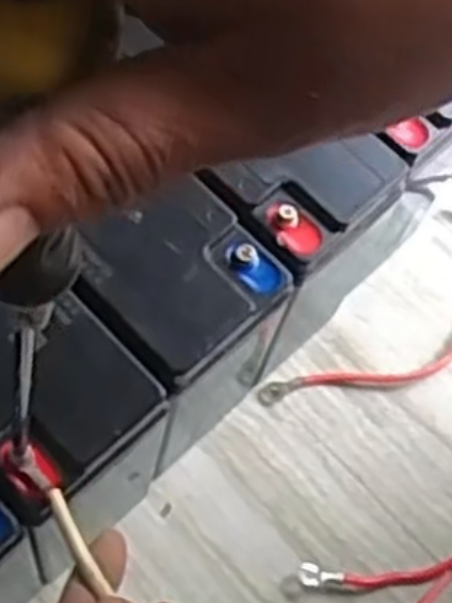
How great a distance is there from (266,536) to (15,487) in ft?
0.720

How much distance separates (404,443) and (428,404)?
0.028 m

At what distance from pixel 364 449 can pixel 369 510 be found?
3.5cm

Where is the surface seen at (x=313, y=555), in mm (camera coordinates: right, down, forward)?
(48, 142, 591)

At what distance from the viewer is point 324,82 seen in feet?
0.556

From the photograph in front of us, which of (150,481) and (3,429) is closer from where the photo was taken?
(3,429)

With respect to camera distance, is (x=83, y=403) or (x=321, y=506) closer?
(x=83, y=403)

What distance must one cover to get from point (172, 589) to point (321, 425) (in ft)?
0.423

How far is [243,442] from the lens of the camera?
0.608 meters

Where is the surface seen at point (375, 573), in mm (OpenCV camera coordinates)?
(83, 151, 589)

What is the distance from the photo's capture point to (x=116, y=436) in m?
0.419

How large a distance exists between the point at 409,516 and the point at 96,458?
0.252 m

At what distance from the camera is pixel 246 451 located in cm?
60.7

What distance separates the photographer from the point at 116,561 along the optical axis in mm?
407

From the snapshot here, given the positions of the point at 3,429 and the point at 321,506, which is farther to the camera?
the point at 321,506

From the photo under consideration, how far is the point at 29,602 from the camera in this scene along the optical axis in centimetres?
55.9

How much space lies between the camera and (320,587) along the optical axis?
0.583 meters

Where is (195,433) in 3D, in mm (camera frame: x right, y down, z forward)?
(-18, 78, 611)

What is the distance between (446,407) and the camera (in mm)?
631

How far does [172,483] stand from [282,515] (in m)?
0.065

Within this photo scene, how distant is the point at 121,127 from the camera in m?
0.171
